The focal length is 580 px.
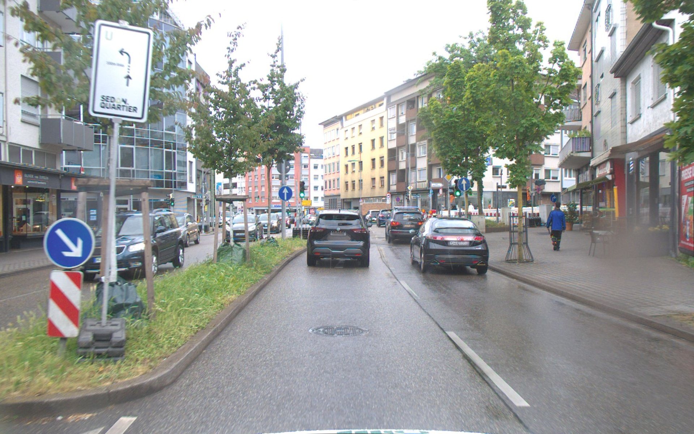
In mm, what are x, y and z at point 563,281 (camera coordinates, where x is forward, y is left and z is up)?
(12734, -4606, -1414)

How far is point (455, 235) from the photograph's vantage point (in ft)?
49.1

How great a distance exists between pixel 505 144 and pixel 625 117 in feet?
33.0

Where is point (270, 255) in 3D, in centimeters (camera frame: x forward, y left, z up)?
(1702, 240, -116)

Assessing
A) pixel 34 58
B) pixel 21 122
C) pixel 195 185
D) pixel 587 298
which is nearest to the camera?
pixel 34 58

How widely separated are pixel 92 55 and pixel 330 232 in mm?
10302

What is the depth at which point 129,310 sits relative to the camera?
5.99m

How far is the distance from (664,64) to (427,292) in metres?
5.61

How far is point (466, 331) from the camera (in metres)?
7.67

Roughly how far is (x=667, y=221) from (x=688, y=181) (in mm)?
3168

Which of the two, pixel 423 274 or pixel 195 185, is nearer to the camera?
pixel 423 274

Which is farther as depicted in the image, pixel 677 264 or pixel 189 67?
pixel 677 264

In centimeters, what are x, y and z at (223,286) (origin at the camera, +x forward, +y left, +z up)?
(988, 218, -118)

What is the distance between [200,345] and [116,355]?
1118 millimetres

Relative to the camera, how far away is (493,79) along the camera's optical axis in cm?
1735

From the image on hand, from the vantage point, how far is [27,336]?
18.0 ft

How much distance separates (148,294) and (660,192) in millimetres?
17709

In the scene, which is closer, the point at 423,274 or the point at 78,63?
the point at 78,63

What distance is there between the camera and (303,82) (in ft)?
66.3

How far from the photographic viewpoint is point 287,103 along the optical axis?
19523 millimetres

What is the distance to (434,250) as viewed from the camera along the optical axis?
14821 millimetres

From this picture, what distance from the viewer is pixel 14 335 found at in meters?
5.38

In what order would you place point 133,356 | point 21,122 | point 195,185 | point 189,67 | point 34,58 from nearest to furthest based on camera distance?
1. point 133,356
2. point 34,58
3. point 189,67
4. point 21,122
5. point 195,185
